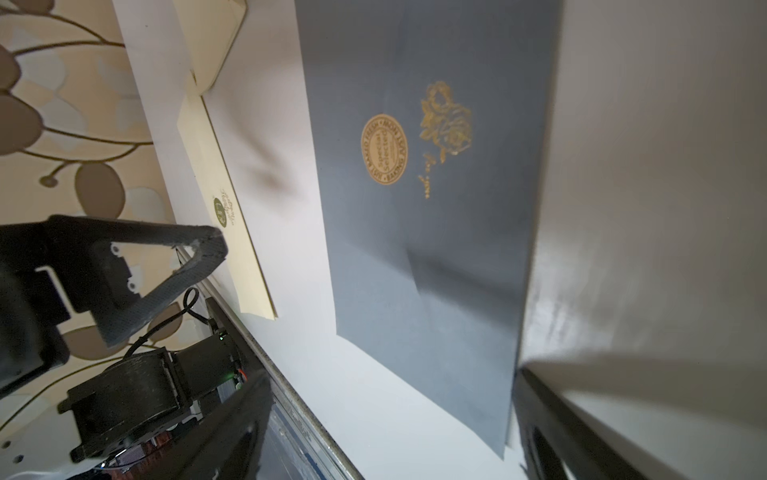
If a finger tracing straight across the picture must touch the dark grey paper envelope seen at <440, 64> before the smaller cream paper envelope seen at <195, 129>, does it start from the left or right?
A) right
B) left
A) right
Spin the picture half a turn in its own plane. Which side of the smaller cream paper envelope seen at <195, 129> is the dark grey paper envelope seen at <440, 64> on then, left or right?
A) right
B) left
B) left
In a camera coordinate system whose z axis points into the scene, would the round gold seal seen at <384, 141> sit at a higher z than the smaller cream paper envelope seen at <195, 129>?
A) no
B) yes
A) no
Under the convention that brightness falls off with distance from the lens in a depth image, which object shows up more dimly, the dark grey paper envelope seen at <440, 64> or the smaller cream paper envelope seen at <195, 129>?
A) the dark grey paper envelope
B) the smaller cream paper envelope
B) the smaller cream paper envelope
